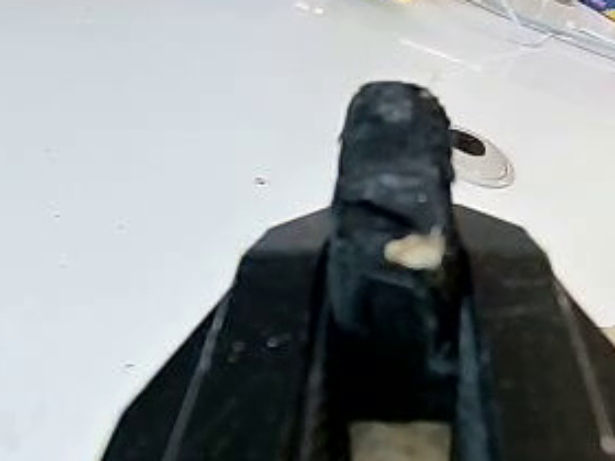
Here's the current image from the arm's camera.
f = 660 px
Question: I want the one farther from the camera, pixel (361, 266) or pixel (179, 290).
1) pixel (179, 290)
2) pixel (361, 266)
Answer: 1

Question: Please report the distance between the lens and pixel (247, 93).
1) 677 mm
2) 342 mm
3) 1342 mm
Answer: 2

Question: Pixel (203, 275) is how far from the camera?
1) 239 mm
2) 65 mm
3) 457 mm
4) 125 mm
Answer: 1

Question: does pixel (548, 328) exceed 30 mm in distance from the camera
1) Yes
2) No
Answer: 1

Question: Now determine: pixel (484, 40) or pixel (365, 152), which is farther from the camera?
1) pixel (484, 40)
2) pixel (365, 152)
Answer: 1

Question: In three-dimensional space, how far apart are pixel (179, 290) and pixel (247, 93)?
1) 79 mm
2) 24 mm
3) 44 mm
4) 144 mm
Answer: 4

